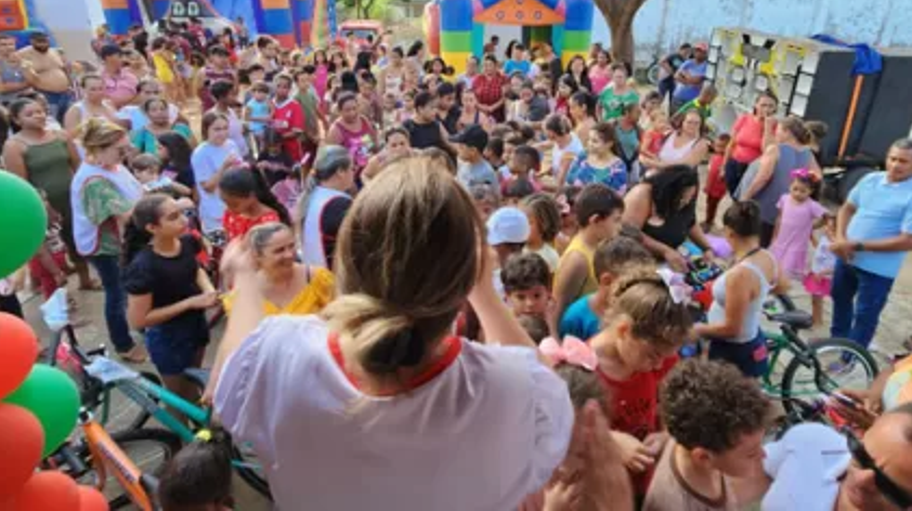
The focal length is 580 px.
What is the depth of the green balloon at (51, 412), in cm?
146.2
